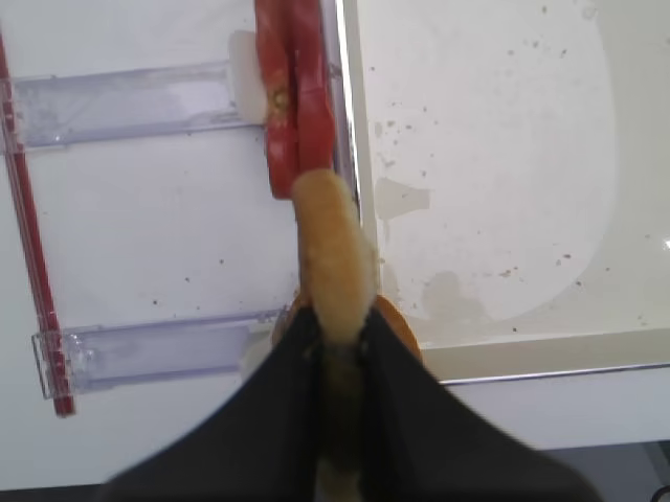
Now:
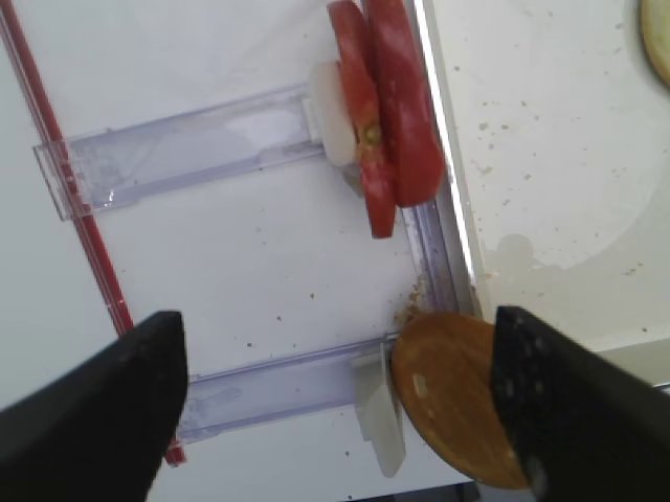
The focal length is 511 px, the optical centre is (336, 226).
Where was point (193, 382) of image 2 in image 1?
[94, 332]
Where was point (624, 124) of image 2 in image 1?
[509, 139]
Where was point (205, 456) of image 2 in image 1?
[96, 410]
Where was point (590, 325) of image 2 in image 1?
[469, 319]
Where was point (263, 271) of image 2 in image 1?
[178, 230]
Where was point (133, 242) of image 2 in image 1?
[58, 185]
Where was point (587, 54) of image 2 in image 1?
[483, 74]
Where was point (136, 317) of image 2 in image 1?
[49, 259]
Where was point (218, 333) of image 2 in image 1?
[126, 285]
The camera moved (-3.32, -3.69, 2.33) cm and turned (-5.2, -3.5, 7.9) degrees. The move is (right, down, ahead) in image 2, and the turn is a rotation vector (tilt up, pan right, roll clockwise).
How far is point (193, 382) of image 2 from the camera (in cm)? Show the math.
Match in image 1: (94, 332)
Lens distortion: small
Corrected for the turn = (94, 332) rotated by (5.2, 3.5, -7.9) degrees = (148, 311)
Disparity in y = 311 - 382 = -71 px
Pixels from centre = 311 - 226 = 85 px
Depth = (focal length · move down - pixels from centre · move ahead) / disparity = (511 · (-3.69) - 85 · 2.33) / (-71) = (-1885.59 - 198.05) / (-71) = -2083.64 / (-71) = 29.3 cm
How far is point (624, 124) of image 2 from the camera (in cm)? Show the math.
Match in image 1: (509, 139)
Lens distortion: small
Corrected for the turn = (509, 139) rotated by (5.2, 3.5, -7.9) degrees = (531, 62)
Disparity in x = 531 - 624 = -93 px
Pixels from centre = 531 - 336 = 195 px
Depth = (focal length · move right - pixels from centre · move ahead) / disparity = (511 · (-3.32) - 195 · 2.33) / (-93) = (-1696.52 - 454.35) / (-93) = -2150.87 / (-93) = 23.1 cm
